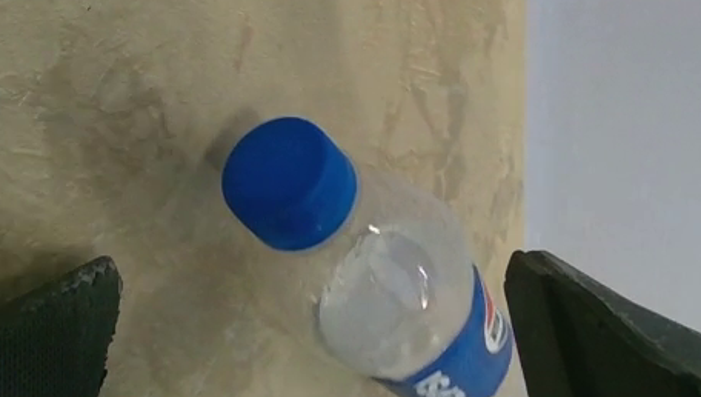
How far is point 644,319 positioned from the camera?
0.344 ft

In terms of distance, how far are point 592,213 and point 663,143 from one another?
0.271 ft

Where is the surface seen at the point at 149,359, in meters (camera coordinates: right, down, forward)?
(-0.054, 0.043, 0.181)

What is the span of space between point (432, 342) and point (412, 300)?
1.7cm

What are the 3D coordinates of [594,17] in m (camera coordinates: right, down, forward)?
(0.131, -0.097, 0.350)

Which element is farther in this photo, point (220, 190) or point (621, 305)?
point (220, 190)

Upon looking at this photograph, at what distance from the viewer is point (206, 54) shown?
162 mm

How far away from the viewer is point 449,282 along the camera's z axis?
21.7cm

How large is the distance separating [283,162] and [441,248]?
0.242ft

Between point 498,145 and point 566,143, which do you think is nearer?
point 498,145

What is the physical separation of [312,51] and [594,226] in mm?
329

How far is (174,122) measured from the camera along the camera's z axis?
0.161m

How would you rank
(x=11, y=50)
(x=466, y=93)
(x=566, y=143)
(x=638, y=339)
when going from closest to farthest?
(x=638, y=339)
(x=11, y=50)
(x=466, y=93)
(x=566, y=143)

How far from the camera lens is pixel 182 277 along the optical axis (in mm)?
181

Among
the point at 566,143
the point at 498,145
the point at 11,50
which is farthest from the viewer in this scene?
the point at 566,143

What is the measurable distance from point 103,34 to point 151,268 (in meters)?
0.062

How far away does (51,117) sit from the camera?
0.132 metres

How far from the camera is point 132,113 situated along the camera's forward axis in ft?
0.489

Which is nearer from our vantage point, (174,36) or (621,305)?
(621,305)

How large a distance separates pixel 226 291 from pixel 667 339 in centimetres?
13.4

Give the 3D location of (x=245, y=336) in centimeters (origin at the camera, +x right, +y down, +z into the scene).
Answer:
(-3.4, 4.4, 21.5)

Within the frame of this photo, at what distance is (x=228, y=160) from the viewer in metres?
0.167

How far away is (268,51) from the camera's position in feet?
0.592
